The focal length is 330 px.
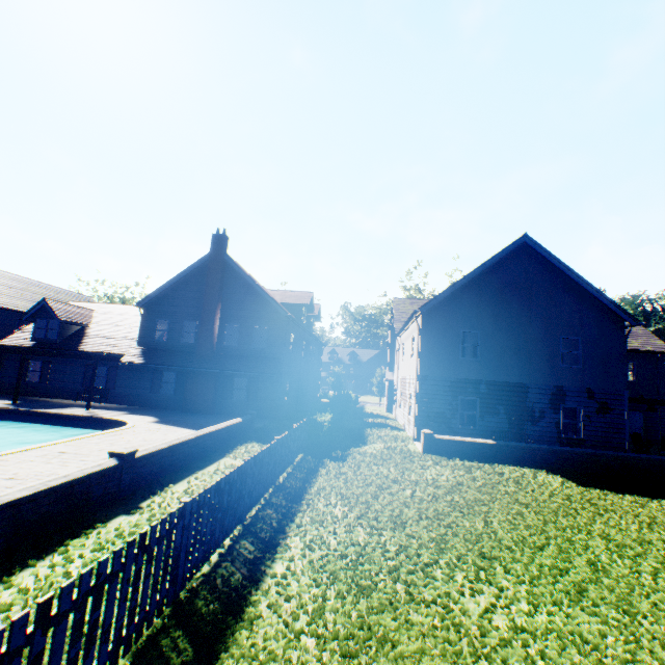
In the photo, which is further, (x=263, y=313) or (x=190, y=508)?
(x=263, y=313)

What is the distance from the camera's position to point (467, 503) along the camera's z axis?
892 cm

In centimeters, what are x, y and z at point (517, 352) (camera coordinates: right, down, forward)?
(967, 106, 1733)

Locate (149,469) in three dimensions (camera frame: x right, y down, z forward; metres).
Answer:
(-4.77, 3.56, 8.66)

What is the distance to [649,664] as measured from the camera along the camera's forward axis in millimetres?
3932

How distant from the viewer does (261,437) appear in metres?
15.4

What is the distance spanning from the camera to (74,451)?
1080 centimetres

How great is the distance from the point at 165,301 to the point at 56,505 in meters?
19.2

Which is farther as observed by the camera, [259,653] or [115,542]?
[115,542]

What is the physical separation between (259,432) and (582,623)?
1425cm

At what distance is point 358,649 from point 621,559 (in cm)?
597

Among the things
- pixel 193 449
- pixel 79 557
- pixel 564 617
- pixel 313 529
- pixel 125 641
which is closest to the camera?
pixel 125 641

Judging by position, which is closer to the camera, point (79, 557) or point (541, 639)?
point (541, 639)

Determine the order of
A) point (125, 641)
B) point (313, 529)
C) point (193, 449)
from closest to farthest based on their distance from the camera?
point (125, 641) < point (313, 529) < point (193, 449)

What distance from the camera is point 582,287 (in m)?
17.0

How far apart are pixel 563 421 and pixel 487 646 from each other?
52.3 ft

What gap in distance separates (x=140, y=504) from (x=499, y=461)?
1352 centimetres

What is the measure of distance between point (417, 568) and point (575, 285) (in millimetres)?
17694

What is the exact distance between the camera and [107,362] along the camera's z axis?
23.1 metres

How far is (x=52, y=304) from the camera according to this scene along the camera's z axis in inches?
939

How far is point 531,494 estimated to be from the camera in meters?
10.1

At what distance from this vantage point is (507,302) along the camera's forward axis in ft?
58.1

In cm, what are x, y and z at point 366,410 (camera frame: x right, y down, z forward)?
(309, 717, 3041)
